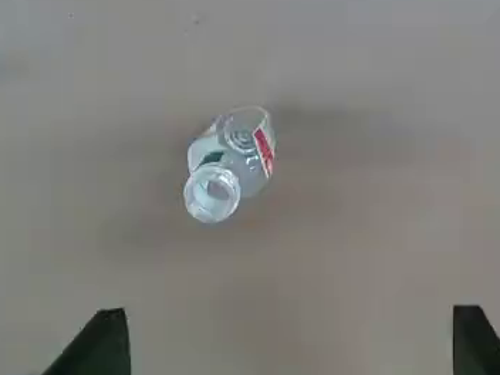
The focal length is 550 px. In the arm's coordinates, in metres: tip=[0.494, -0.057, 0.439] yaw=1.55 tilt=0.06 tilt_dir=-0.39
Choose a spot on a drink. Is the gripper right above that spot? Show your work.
Drink: at (226, 164)
Going straight down, the gripper lands at: (328, 97)
Error right in the picture ≈ -0.075 m
Error up in the picture ≈ -0.030 m
Picture right, in the arm's axes = (cos(yaw), sin(yaw)) = (cos(1.55), sin(1.55)) = (0.021, 1.000)
Picture up, in the arm's axes = (-sin(yaw), cos(yaw)) = (-1.000, 0.021)
Move = error right · picture right + error up · picture up = -0.075 · (0.021, 1.000) + (-0.030) · (-1.000, 0.021) = (0.028, -0.076) m
Target = tip + move = (0.494, -0.057) + (0.028, -0.076) = (0.522, -0.133) m
Length of the move = √(0.028² + (-0.076)²) = 0.081 m
Lined up (within 0.02 m)? 0.081 ≥ 0.02, so no
